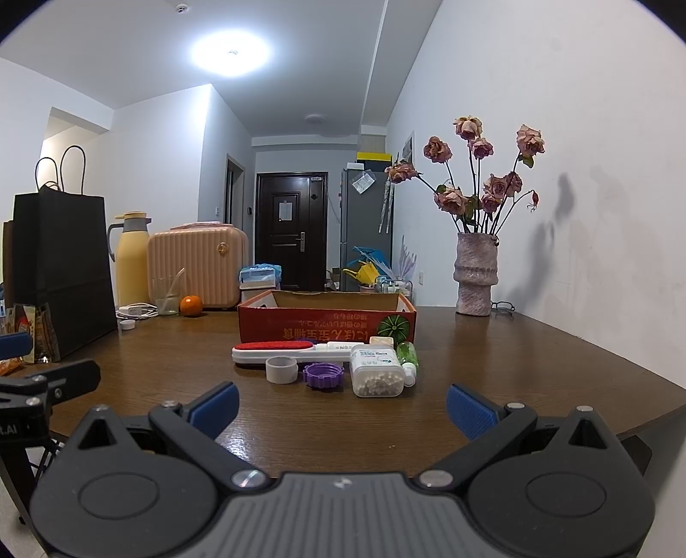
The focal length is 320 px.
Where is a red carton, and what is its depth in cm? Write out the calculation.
Position in the image: (325, 320)
Edge pixels: (238, 316), (416, 316)
Span in the image = 416 - 238 = 178 px
True span ≈ 32.7 cm
Depth = focal length · true span / span in the image = 320 · 32.7 / 178 = 58.8 cm
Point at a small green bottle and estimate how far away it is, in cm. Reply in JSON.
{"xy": [407, 352], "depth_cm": 46.5}
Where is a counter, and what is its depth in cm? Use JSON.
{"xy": [535, 343], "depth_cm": 60.8}
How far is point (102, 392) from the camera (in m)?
0.331
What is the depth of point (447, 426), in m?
0.316
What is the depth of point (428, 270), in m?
2.085
